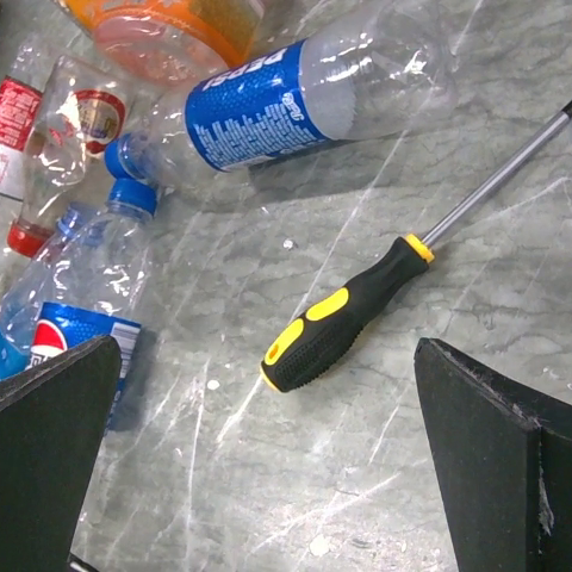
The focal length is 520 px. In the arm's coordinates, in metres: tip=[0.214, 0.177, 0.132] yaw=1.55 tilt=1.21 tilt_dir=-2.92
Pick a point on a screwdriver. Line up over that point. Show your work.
Screwdriver: at (314, 342)
Where the gripper would land: (413, 379)
Offset right in the picture ≈ -0.037 m
Offset up in the picture ≈ 0.017 m
Picture right, in the arm's axes = (cos(yaw), sin(yaw)) = (cos(1.55), sin(1.55)) = (0.021, 1.000)
Picture up, in the arm's axes = (-sin(yaw), cos(yaw)) = (-1.000, 0.021)
Move = offset right × picture right + offset up × picture up = -0.037 × (0.021, 1.000) + 0.017 × (-1.000, 0.021) = (-0.018, -0.037) m
New position = tip + move = (0.214, 0.177) + (-0.018, -0.037) = (0.196, 0.140) m
Distance to move = √((-0.018)² + (-0.037)²) = 0.041 m
Lined up already (within 0.02 m)? 0.041 ≥ 0.02, so no
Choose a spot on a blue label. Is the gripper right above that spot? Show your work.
Blue label: at (250, 125)
Where the gripper would land: (413, 379)
Offset right in the picture ≈ -0.059 m
Offset up in the picture ≈ 0.128 m
Picture right, in the arm's axes = (cos(yaw), sin(yaw)) = (cos(1.55), sin(1.55)) = (0.021, 1.000)
Picture up, in the arm's axes = (-sin(yaw), cos(yaw)) = (-1.000, 0.021)
Move = offset right × picture right + offset up × picture up = -0.059 × (0.021, 1.000) + 0.128 × (-1.000, 0.021) = (-0.129, -0.056) m
New position = tip + move = (0.214, 0.177) + (-0.129, -0.056) = (0.085, 0.121) m
Distance to move = √((-0.129)² + (-0.056)²) = 0.141 m
Lined up (within 0.02 m)? 0.141 ≥ 0.02, so no
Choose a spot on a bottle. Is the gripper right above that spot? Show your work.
Bottle: at (339, 88)
Where the gripper would land: (413, 379)
Offset right in the picture ≈ -0.008 m
Offset up in the picture ≈ 0.131 m
Picture right, in the arm's axes = (cos(yaw), sin(yaw)) = (cos(1.55), sin(1.55)) = (0.021, 1.000)
Picture up, in the arm's axes = (-sin(yaw), cos(yaw)) = (-1.000, 0.021)
Move = offset right × picture right + offset up × picture up = -0.008 × (0.021, 1.000) + 0.131 × (-1.000, 0.021) = (-0.131, -0.005) m
New position = tip + move = (0.214, 0.177) + (-0.131, -0.005) = (0.083, 0.172) m
Distance to move = √((-0.131)² + (-0.005)²) = 0.131 m
Lined up (within 0.02 m)? 0.131 ≥ 0.02, so no
